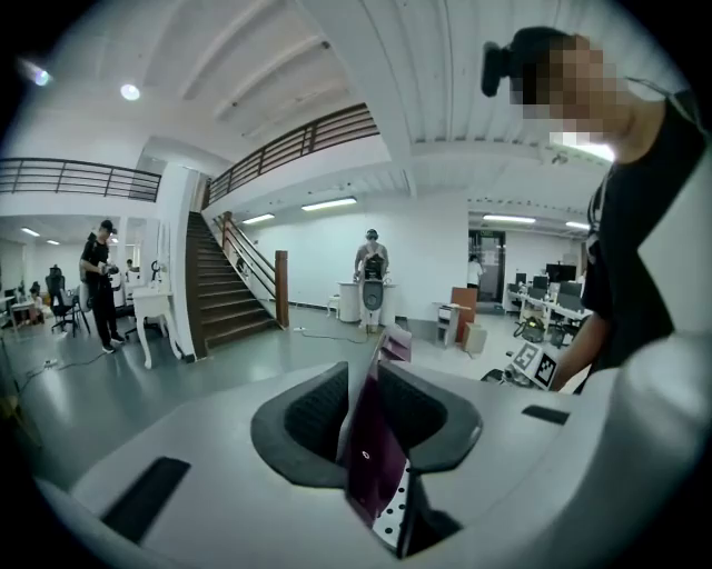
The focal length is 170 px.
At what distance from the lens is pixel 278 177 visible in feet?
8.16

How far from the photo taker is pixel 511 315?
4062 millimetres

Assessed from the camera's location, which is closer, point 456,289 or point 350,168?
point 350,168

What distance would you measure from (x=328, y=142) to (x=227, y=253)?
3.16 meters

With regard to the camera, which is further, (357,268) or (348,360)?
(357,268)

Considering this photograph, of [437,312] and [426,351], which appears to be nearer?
[426,351]

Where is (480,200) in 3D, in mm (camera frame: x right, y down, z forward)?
(2619, -1793, 3010)

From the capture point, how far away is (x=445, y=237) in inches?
110.16

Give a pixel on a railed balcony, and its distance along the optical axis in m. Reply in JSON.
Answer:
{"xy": [293, 146], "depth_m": 2.500}

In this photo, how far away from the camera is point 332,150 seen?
6.783ft

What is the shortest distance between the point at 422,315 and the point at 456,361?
3.690ft

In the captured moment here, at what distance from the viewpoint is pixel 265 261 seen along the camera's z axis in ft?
8.75

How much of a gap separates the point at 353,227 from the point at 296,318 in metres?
2.19

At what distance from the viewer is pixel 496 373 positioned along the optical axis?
1.07 metres

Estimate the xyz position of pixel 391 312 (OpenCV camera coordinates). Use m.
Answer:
(0.533, 0.540, 2.876)

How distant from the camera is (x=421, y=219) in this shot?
2.92 meters

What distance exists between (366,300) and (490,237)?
4.61 metres

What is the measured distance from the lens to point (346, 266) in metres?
3.53

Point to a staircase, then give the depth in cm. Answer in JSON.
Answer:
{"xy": [228, 299], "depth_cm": 233.6}
